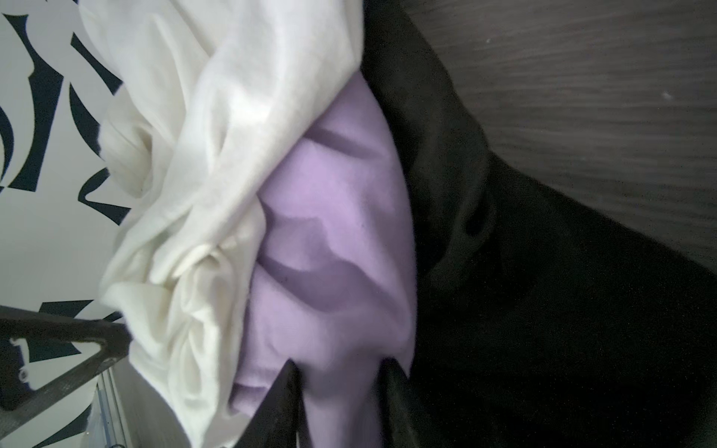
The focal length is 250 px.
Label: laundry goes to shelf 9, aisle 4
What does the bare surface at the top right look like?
Dark grey with a wood-like grain
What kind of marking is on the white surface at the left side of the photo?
Bold dark curved shapes
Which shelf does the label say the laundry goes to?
Shelf 9
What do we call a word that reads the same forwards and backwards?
A word that reads the same forwards and backwards is called a palindrome.
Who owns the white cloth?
Can't tell from the photo
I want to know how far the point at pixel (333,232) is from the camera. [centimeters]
8.9 cm.
